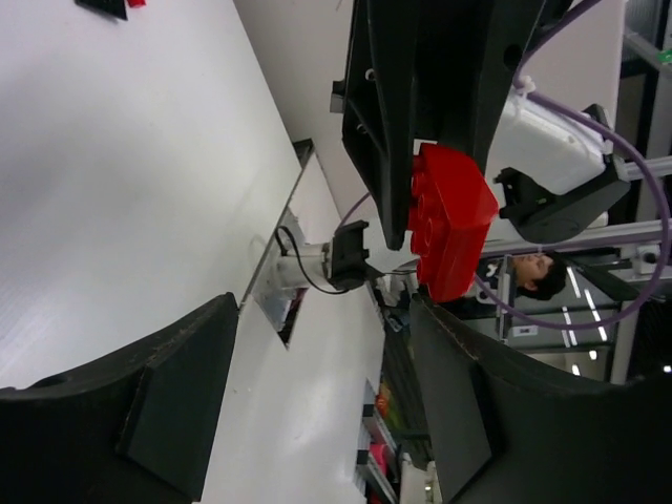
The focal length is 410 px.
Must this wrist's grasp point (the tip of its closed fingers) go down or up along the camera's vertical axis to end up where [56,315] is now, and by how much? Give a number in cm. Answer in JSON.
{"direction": "down", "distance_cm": 2.9}

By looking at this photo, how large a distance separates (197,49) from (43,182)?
0.300 metres

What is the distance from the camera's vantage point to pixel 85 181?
1.131ft

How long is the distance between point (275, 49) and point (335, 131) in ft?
0.607

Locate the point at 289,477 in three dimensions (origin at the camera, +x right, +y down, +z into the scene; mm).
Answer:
(-74, 326, 593)

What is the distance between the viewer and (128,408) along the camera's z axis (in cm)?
7.3

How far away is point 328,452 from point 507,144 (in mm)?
616

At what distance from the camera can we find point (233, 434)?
48.4cm

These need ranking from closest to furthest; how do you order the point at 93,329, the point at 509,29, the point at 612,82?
the point at 509,29 → the point at 93,329 → the point at 612,82

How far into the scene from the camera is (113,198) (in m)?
0.371

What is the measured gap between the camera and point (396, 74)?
15.9cm

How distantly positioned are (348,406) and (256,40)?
73.3 cm

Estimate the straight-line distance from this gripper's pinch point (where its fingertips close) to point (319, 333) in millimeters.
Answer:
638

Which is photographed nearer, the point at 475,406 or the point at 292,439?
the point at 475,406

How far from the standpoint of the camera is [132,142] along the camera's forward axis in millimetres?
400

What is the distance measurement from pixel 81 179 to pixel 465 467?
36.8 cm

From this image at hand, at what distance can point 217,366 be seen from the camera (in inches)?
4.93

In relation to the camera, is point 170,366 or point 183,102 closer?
point 170,366

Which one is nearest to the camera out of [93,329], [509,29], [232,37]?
[509,29]

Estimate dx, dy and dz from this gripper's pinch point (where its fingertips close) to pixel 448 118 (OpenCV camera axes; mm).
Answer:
(57, -80, 40)

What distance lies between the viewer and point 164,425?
0.289 ft

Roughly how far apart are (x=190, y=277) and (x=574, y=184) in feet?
1.320

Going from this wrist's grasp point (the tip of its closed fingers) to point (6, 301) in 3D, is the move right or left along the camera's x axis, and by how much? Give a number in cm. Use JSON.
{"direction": "left", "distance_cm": 21.9}

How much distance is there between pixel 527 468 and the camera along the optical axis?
0.204 ft

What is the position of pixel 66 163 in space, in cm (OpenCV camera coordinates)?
(-22.1, -7.2, 33.0)

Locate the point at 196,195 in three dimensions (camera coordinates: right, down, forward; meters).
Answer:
(-0.169, -0.067, 0.484)

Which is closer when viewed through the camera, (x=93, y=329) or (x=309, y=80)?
(x=93, y=329)
